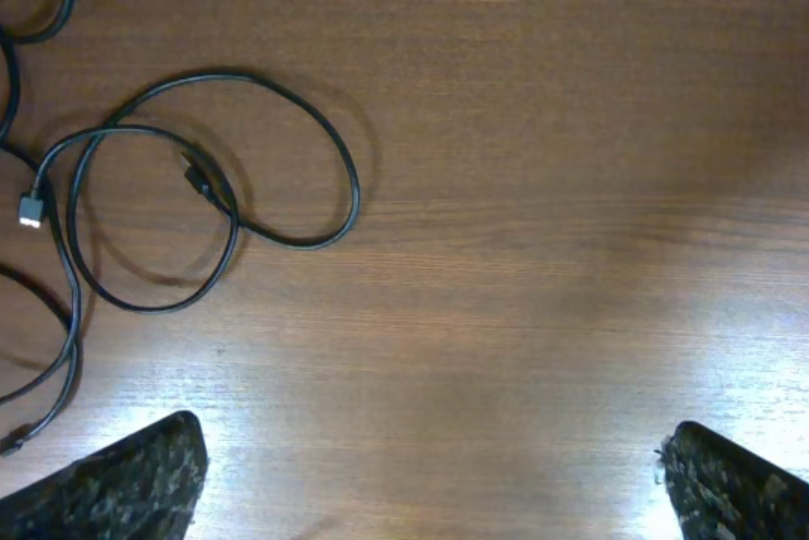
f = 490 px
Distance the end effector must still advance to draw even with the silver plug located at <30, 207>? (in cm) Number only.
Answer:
27.2
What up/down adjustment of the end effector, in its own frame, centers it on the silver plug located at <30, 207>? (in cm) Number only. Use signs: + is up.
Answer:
-4.4
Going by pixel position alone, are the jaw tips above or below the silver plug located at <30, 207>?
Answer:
below
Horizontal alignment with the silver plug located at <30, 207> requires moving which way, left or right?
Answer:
left
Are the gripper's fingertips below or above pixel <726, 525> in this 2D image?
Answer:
above
